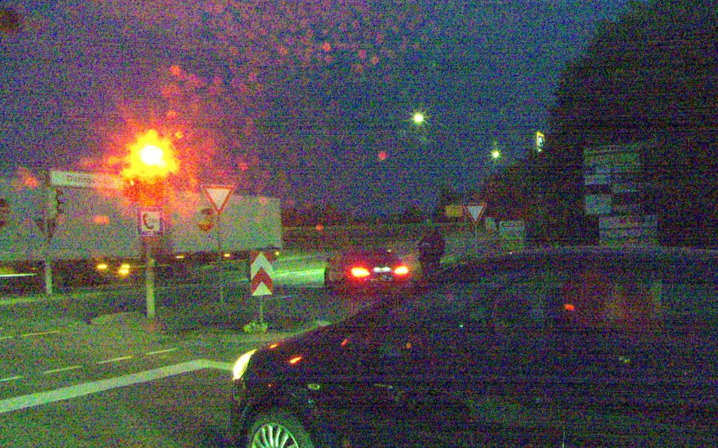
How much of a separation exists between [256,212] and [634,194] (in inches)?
772

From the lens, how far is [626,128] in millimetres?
23455

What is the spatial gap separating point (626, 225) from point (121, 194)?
71.7 ft

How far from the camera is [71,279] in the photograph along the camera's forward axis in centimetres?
2345

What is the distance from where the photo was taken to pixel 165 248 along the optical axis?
27576 millimetres

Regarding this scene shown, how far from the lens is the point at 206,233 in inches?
1121

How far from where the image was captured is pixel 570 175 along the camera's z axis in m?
25.8

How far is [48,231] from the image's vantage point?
18.5m

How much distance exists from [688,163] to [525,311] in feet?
71.0

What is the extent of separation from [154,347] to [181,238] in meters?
19.1

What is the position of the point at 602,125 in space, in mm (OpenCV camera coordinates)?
(10899, -4230, 23765)

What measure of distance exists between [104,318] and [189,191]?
16121mm

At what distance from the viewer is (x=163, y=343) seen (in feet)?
30.4

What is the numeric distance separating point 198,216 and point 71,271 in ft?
20.7

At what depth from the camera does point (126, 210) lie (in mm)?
25121

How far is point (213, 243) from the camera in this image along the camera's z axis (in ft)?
94.5

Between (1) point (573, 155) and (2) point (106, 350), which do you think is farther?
(1) point (573, 155)

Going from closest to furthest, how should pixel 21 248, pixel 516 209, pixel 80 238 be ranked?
pixel 21 248 < pixel 80 238 < pixel 516 209

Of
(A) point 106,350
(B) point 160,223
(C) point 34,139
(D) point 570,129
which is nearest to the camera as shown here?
(A) point 106,350

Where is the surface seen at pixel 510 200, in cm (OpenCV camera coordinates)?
(1530, -223, 5454)

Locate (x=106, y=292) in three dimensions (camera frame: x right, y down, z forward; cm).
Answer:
(-793, 215, 1884)

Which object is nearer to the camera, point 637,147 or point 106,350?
point 106,350

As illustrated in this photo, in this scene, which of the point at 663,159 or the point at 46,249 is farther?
the point at 46,249
